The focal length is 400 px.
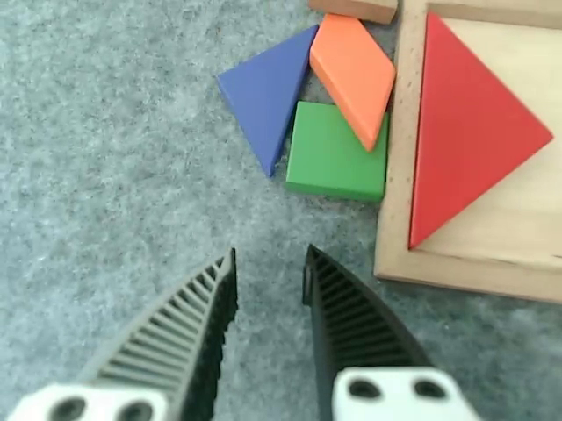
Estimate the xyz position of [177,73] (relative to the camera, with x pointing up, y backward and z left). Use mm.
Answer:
(53, -160, 38)

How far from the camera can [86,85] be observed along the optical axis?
0.161m

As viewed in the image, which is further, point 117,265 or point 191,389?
point 117,265

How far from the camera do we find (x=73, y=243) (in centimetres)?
14.8

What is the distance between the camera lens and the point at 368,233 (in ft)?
0.469

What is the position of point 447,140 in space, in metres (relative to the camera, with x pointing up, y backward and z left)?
(0.022, -0.137, -0.060)

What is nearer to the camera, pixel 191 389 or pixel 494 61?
pixel 191 389

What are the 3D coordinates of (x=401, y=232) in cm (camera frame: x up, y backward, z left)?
(-0.9, -13.3, -4.3)

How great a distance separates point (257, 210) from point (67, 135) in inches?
3.20

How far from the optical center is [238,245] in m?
0.144

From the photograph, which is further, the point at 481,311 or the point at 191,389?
the point at 481,311

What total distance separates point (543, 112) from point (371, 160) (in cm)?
6.8

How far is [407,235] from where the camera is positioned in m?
0.133

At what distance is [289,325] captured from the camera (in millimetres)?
138

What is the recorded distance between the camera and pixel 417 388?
2.98 inches

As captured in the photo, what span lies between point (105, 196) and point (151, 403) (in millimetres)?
99

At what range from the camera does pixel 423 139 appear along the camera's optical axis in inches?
5.41

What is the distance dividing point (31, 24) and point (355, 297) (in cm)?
17.1

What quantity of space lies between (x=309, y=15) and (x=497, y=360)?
5.73 inches

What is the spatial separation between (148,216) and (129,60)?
2.57 inches

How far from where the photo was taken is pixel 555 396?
5.09 inches
